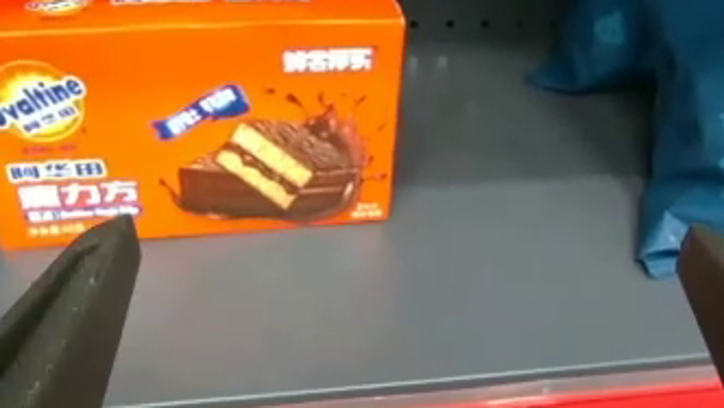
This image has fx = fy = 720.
**Question:** Is the surface at (x=419, y=118) nearer to the camera than the broadside orange box at (x=169, y=118), or the other way round?
**Answer:** The closer one is the broadside orange box at (x=169, y=118).

**Question:** distance from camera to the surface at (x=635, y=22)? A rough figure will do.
**Answer:** Close to 45cm.

**Question:** Distance of the surface at (x=35, y=369) from the lens? A rough figure will do.
**Answer:** Roughly 9cm from the viewpoint.

**Question:** please estimate depth for the surface at (x=284, y=234)
A rough figure will do.
**Answer:** Close to 35cm.

